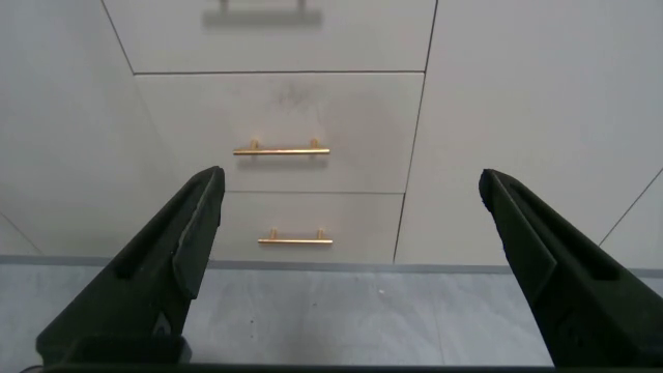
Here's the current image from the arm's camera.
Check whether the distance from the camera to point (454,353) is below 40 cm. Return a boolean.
False

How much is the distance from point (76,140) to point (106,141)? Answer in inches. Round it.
Looks like 2 in.

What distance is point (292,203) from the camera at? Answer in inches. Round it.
Around 26 in.

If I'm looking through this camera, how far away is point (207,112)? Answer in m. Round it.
I'd say 0.51 m.

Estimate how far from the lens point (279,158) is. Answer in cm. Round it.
The camera is 57 cm from point (279,158).

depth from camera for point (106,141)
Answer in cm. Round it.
About 56 cm from the camera.

